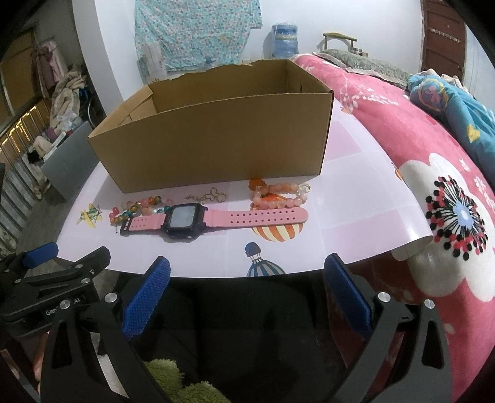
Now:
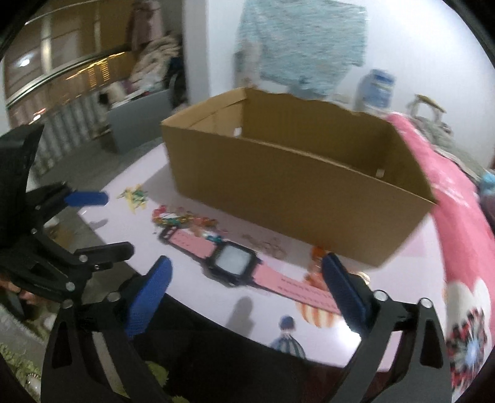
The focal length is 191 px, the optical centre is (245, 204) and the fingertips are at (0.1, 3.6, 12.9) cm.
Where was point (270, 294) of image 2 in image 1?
[226, 231]
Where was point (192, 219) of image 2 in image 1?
[140, 204]
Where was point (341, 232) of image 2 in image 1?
[264, 156]
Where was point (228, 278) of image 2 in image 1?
[184, 233]
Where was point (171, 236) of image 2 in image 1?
[129, 226]
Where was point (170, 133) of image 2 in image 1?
[98, 141]
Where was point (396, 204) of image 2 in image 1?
[294, 108]
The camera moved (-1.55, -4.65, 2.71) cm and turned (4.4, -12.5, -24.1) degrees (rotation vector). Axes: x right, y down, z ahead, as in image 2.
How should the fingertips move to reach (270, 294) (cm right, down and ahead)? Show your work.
In image 1: (226, 231)
Lens distortion: too large to triangulate
Depth by eye ≈ 17.3 cm
Right of the camera ≈ 2.5 cm
Down from the camera ≈ 8.9 cm
From the fingertips = (right, down, depth) - fingertips = (2.5, 8.9, 17.3) - (0.1, 3.6, 12.9) = (2.4, 5.3, 4.4) cm
Between the fingers? no
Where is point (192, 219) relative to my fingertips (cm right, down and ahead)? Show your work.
In image 1: (140, 204)
Lens distortion: too large to triangulate
Depth by eye ≈ 22.7 cm
Right of the camera ≈ -6.5 cm
Down from the camera ≈ 1.7 cm
From the fingertips = (right, down, depth) - fingertips = (-6.5, 1.7, 22.7) - (0.1, 3.6, 12.9) = (-6.6, -1.9, 9.8) cm
Between the fingers? no
